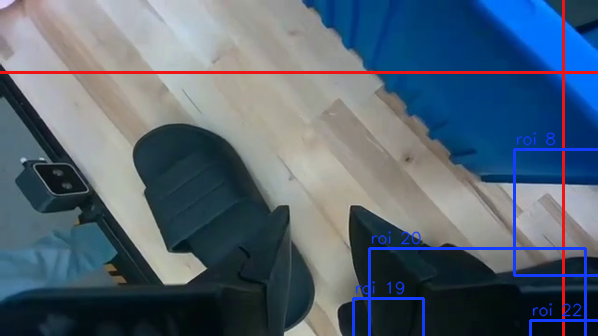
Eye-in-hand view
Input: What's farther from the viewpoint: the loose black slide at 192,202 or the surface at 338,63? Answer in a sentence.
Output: When the loose black slide at 192,202 and the surface at 338,63 are compared by camera distance, the farther is the surface at 338,63.
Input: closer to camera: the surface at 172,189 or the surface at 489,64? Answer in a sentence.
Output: For the surface at 172,189 versus the surface at 489,64, closer to the camera is the surface at 489,64.
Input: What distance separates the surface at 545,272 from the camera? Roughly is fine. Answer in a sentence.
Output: Seen from the camera, the surface at 545,272 lies at a depth of 275 mm.
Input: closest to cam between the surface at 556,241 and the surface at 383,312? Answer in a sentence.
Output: Between the surface at 556,241 and the surface at 383,312, the lens is nearest to the surface at 383,312.
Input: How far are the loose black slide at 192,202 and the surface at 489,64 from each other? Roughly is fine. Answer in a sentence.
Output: The straight-line distance between the loose black slide at 192,202 and the surface at 489,64 is 235 mm.
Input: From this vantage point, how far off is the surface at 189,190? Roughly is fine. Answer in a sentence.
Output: The camera is separated from the surface at 189,190 by 270 mm.
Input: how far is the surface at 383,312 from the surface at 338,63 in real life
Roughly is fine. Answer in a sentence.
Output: The distance from the surface at 338,63 to the surface at 383,312 is 282 mm.
